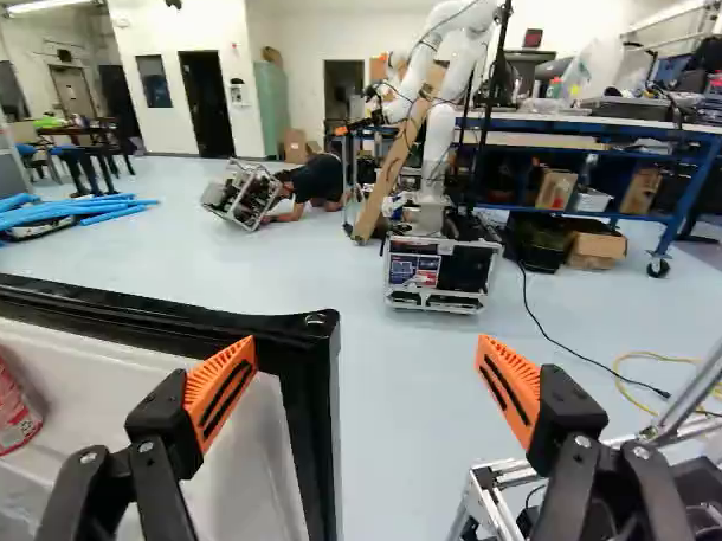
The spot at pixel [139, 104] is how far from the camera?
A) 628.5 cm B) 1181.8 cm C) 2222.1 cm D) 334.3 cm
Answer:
A) 628.5 cm
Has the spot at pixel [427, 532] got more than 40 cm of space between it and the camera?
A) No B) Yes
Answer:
B) Yes
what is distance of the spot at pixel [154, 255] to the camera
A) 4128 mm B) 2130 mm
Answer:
B) 2130 mm
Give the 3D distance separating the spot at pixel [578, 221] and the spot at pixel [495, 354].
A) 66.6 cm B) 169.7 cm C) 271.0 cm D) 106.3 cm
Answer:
C) 271.0 cm
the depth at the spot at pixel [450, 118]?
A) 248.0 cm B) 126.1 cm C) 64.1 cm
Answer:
B) 126.1 cm
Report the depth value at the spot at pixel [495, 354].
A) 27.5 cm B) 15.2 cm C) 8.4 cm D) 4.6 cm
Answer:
B) 15.2 cm
